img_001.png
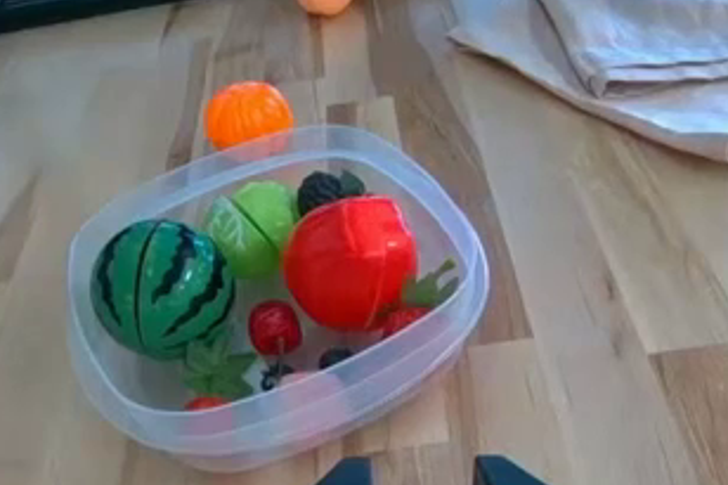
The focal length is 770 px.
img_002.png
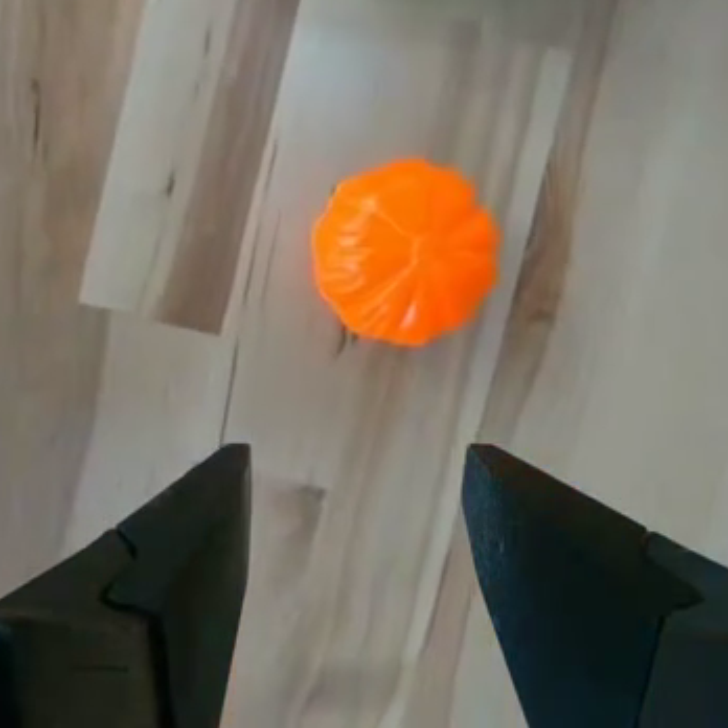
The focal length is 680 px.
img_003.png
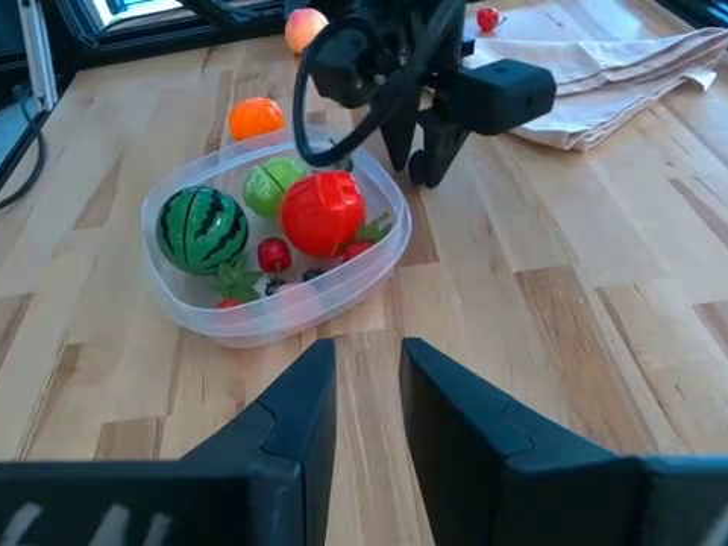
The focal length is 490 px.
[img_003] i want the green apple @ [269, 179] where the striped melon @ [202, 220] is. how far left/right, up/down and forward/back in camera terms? left: 37 millimeters, then down: 32 millimeters, then back: 32 millimeters
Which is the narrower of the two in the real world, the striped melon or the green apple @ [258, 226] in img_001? the green apple
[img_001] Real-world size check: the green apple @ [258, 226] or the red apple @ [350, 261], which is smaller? the green apple
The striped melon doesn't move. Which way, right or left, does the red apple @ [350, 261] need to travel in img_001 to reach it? left
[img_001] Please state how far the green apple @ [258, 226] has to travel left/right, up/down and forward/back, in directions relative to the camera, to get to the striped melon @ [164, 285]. left: 34 millimeters, then down: 28 millimeters, then back: 24 millimeters
